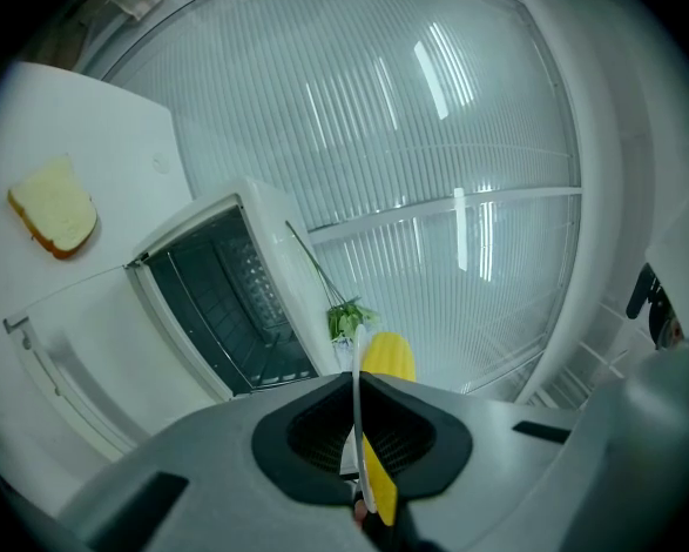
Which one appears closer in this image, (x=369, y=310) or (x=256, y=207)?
(x=256, y=207)

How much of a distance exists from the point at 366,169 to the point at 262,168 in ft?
0.90

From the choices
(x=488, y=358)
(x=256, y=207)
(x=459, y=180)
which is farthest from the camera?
(x=488, y=358)

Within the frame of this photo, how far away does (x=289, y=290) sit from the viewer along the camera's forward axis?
0.21 meters

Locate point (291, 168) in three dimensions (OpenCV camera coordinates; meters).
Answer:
(-0.138, -0.282, 0.418)

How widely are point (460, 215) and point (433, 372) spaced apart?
72.2 centimetres

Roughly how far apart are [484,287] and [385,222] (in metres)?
0.49

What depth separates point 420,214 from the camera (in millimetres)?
481

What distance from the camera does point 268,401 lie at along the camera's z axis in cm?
6.6

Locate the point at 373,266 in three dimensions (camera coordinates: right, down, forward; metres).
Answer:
(0.089, -0.031, 0.534)

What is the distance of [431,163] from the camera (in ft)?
1.41

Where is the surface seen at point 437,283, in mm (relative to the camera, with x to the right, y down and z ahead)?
(321, 24, 569)

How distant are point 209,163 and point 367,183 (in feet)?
1.46

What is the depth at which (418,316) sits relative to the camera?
0.61 meters

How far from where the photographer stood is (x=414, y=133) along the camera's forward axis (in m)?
0.40

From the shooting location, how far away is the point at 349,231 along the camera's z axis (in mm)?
486

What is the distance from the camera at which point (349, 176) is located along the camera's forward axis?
0.44 m

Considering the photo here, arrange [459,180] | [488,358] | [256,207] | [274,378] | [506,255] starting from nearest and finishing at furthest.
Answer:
[256,207], [274,378], [459,180], [506,255], [488,358]

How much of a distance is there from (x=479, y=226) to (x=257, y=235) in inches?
25.50

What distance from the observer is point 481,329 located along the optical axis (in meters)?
0.67

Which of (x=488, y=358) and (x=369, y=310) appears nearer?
(x=369, y=310)

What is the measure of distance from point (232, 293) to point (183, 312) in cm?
16.6
